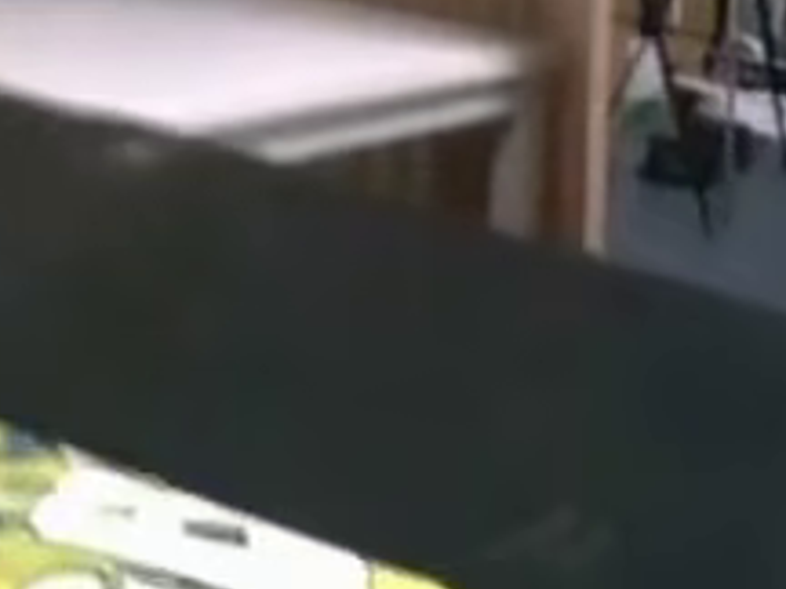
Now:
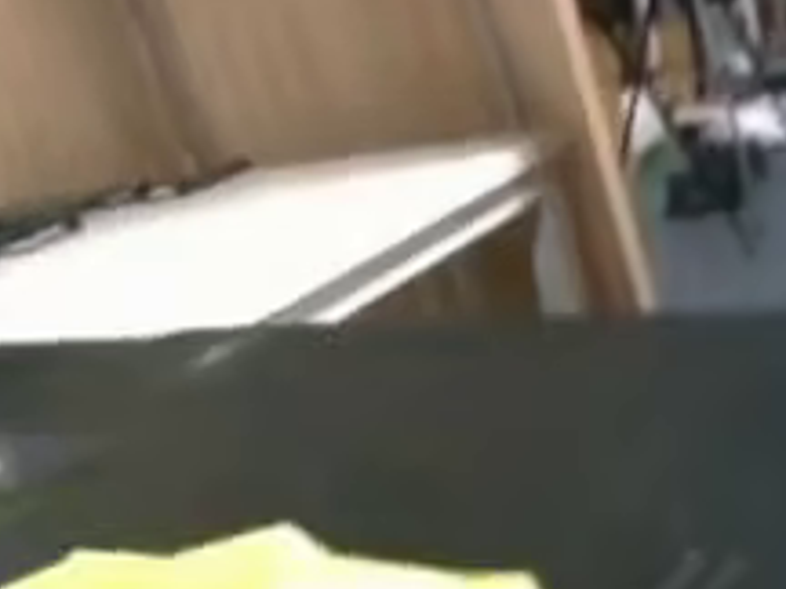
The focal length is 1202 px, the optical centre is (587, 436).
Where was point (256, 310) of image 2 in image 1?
[195, 122]
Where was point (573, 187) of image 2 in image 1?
[555, 111]
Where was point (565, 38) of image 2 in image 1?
out of view
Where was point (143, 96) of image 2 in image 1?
out of view
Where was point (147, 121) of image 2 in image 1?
out of view
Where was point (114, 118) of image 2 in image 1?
out of view
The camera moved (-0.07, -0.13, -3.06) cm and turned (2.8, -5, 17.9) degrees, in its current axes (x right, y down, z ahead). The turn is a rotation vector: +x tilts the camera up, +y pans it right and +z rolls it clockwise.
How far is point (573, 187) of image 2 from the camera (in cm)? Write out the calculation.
Same point in image 1: (555, 111)
Lens distortion: small
Without the rotation = (555, 111) rotated by (-2.8, 5, -17.9) degrees = (570, 182)
Disparity in y = 182 - 187 = -5 px, too small to triangulate
Estimated depth ~ 134.6 cm
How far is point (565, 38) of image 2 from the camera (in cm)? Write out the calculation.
Same point in image 1: out of view, so can't triangulate
Estimated depth ~ 117.9 cm
